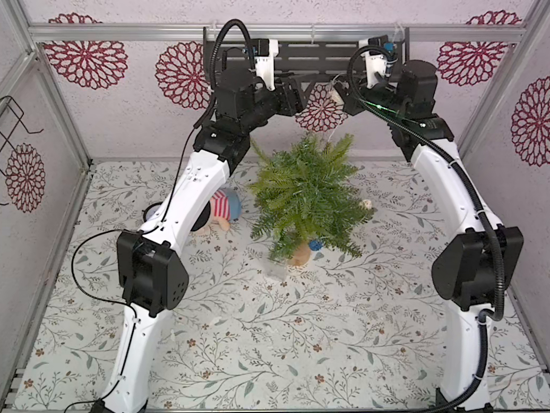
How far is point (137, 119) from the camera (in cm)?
116.2
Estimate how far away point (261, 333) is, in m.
0.89
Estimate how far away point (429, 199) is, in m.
1.14
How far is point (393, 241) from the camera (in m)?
1.05
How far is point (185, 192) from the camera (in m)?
0.62
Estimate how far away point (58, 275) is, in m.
0.99
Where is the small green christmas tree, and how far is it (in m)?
(306, 194), 0.764 m
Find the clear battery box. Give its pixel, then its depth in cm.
(270, 269), 96.2 cm
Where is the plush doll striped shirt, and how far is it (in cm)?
(225, 204), 104.7 cm
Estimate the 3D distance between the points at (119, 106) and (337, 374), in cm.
89.2
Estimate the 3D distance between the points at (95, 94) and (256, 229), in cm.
62.6
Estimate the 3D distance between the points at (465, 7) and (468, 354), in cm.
76.8
